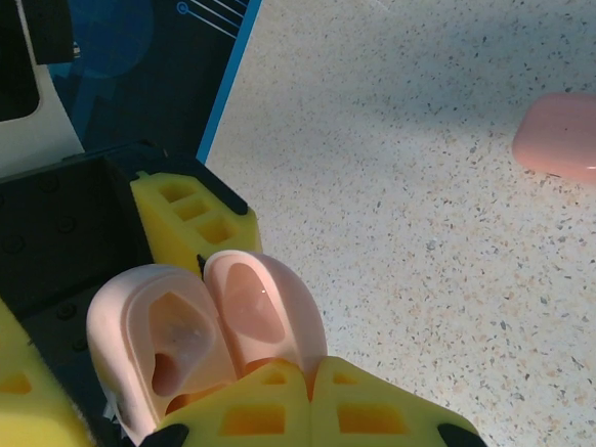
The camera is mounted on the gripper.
The charging case @ [207, 330] sits 0.084 metres from the camera.
The point at [584, 348] appears at a camera distance of 0.195 metres.
Looking through the camera, the point at [295, 266] is about 0.398 metres away.
The point at [431, 179] appears at a camera distance of 0.293 metres.
